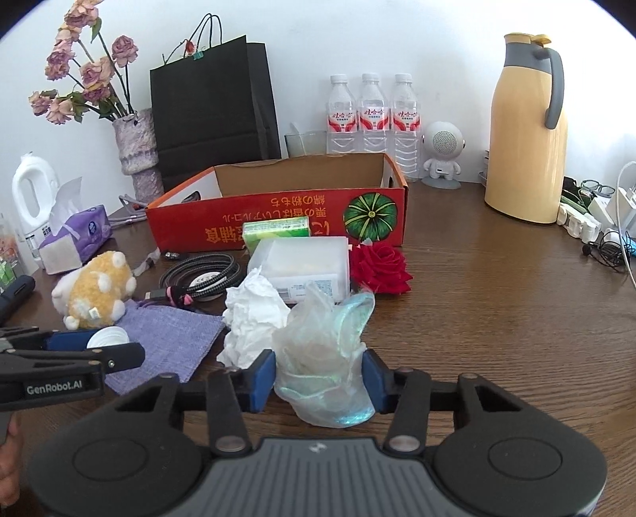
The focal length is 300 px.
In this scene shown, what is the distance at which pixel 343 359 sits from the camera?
0.407 feet

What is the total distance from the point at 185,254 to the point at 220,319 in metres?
0.178

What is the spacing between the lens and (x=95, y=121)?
23.00 inches

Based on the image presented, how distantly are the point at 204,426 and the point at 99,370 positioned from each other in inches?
2.94

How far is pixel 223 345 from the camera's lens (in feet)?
0.730

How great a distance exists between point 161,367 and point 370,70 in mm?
611

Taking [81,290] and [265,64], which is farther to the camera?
[265,64]

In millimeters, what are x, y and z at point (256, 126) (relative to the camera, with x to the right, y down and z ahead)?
(-115, -294, 479)

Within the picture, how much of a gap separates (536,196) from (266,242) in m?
0.403

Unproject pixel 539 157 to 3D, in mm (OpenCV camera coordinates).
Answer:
(326, -191, 316)

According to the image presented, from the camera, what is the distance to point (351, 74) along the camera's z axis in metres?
0.484

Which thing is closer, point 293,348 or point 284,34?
point 293,348

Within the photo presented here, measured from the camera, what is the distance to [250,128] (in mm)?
482

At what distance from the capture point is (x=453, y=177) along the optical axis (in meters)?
0.560

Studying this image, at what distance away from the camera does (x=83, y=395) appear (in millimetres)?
113

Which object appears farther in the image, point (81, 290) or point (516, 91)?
point (516, 91)

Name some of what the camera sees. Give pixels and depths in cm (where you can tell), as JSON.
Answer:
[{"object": "white plastic case", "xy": [306, 267], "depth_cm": 23.7}, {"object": "black bag", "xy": [214, 107], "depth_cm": 46.9}, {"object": "crumpled clear plastic bag", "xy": [324, 358]}, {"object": "red rose", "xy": [379, 269], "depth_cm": 24.1}]

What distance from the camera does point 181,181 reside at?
0.567 m
